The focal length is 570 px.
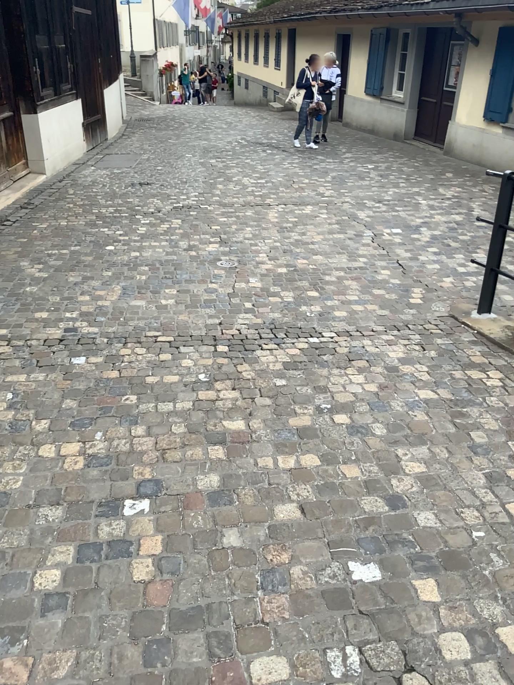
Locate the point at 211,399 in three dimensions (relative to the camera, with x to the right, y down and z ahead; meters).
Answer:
(-0.22, 0.32, 2.87)

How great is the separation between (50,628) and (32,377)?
1.64 m

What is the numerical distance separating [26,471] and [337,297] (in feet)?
8.58

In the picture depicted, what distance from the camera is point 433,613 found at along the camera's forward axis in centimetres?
170

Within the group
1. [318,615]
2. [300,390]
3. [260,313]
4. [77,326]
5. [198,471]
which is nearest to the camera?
[318,615]

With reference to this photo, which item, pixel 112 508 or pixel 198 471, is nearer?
pixel 112 508

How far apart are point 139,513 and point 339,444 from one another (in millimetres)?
931

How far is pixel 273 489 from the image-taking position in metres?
2.23

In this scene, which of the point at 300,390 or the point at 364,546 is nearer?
the point at 364,546

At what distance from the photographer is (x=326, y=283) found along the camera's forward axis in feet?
14.7

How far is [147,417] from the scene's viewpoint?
8.85 feet

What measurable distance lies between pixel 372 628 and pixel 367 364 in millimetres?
1781

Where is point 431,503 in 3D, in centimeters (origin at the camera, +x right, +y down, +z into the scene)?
(67, 64, 216)

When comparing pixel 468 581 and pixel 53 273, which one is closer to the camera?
pixel 468 581

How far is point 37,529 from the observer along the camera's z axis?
2.00m

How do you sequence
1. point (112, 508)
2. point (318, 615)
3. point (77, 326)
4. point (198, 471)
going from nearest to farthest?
point (318, 615)
point (112, 508)
point (198, 471)
point (77, 326)

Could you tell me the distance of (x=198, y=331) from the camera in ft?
11.9

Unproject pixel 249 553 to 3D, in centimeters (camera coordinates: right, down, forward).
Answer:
(-2, 74, 192)

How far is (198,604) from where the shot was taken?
5.64 ft

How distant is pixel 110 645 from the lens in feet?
5.22

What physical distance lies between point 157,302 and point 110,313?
1.20ft

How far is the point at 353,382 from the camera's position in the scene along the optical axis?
3.06 m

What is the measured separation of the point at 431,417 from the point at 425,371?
0.50 m
